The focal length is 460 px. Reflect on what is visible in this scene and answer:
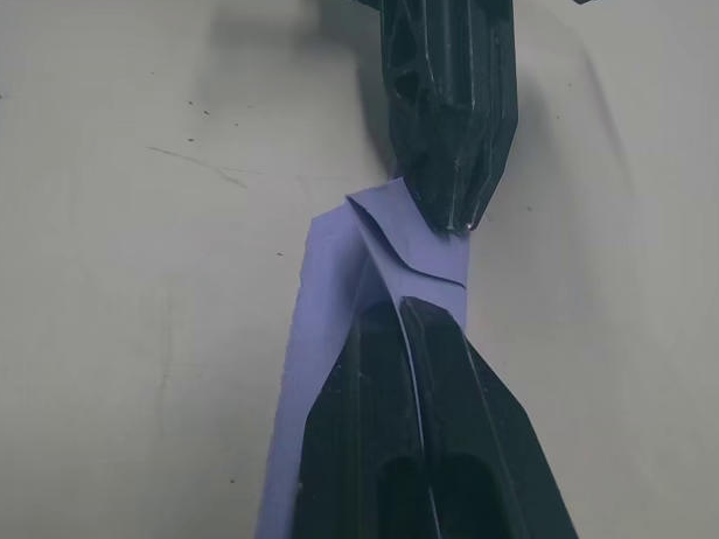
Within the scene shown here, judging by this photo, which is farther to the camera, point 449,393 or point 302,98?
point 302,98

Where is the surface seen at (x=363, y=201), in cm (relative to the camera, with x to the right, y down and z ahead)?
(0.1, -1.7, 11.3)

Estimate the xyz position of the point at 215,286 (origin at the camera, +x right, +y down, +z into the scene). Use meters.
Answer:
(-0.034, 0.004, 0.108)

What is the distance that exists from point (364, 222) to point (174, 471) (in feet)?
0.22

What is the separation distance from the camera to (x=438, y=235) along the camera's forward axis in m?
0.11

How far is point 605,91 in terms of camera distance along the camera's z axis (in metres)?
0.18

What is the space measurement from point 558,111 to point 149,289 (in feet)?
0.48

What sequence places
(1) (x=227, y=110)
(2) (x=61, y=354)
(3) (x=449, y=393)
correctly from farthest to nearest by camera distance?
1. (1) (x=227, y=110)
2. (2) (x=61, y=354)
3. (3) (x=449, y=393)

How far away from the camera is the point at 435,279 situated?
109 millimetres

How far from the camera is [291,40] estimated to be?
0.15m

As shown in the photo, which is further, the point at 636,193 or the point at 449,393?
the point at 636,193

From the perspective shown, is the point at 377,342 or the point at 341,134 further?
the point at 341,134

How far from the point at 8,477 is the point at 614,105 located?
216 millimetres

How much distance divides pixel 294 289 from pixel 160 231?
36 millimetres

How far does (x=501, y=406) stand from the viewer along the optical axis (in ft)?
0.22

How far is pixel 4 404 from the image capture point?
3.47 inches

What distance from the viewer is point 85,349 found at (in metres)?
0.10

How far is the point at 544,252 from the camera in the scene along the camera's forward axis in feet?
0.45

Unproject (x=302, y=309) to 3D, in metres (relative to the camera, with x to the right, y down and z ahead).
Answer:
(-0.013, 0.009, 0.104)

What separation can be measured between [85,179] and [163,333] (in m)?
0.04

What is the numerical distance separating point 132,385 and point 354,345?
0.05 metres

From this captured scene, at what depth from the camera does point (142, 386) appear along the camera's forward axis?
96 millimetres

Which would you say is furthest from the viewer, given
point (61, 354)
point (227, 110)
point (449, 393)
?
point (227, 110)
